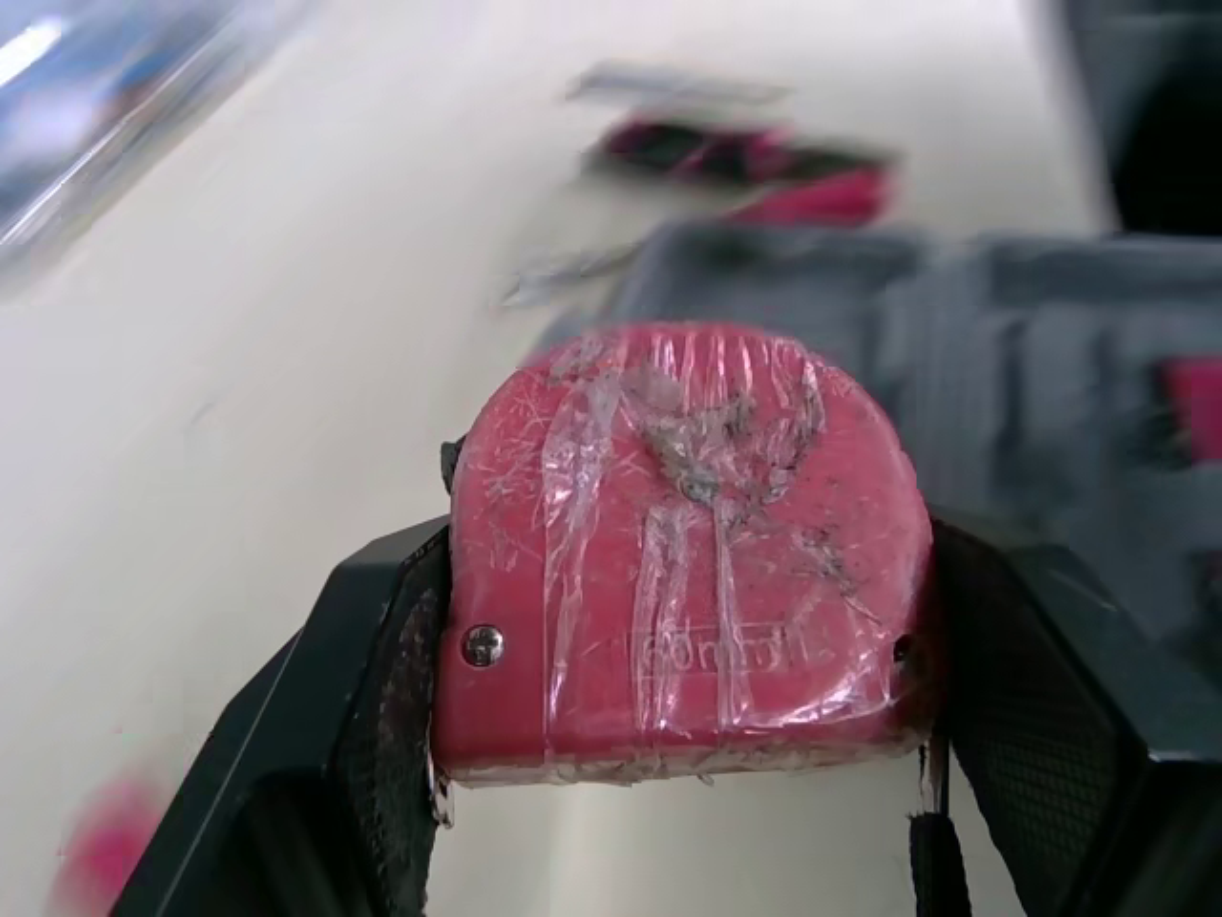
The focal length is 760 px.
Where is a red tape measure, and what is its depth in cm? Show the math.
Location: (678, 556)
Endpoints: (451, 553), (930, 553)
Span in pixels = 930 - 451 = 479 px
Real span ~ 5.3 cm
Distance from the camera = focal length * real span / span in pixels = 760 * 5.3 / 479 = 8.4 cm
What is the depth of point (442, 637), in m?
0.082
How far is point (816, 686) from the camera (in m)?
0.074
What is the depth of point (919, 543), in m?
0.084
